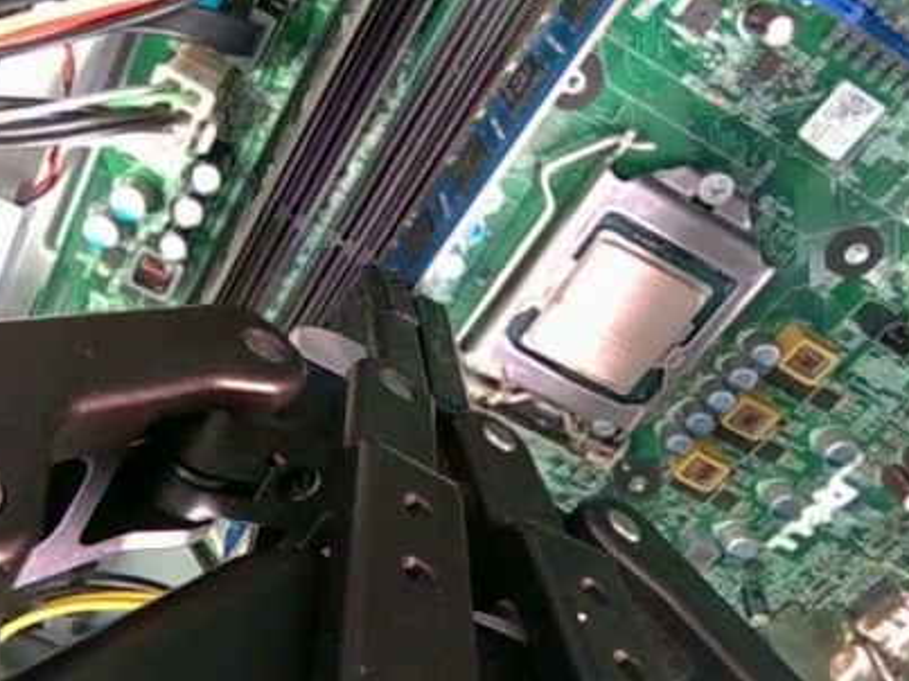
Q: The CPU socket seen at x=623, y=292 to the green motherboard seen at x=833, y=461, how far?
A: about 7.4 centimeters
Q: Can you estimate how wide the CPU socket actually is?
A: about 5.9 centimeters
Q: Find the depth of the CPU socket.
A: about 19.7 centimeters
